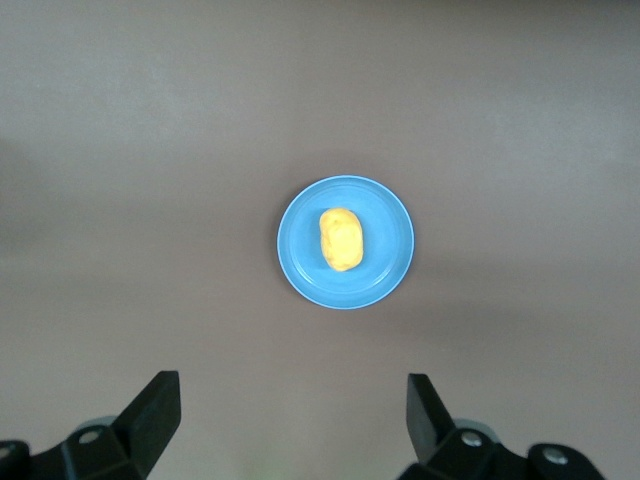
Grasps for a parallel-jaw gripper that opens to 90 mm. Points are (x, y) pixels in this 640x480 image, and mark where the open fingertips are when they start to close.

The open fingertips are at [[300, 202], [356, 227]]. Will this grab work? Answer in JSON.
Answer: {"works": false, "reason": "finger_hits_object"}

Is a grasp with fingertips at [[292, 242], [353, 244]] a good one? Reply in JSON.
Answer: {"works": false, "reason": "finger_hits_object"}

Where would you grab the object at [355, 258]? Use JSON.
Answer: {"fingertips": [[313, 240], [368, 235]]}

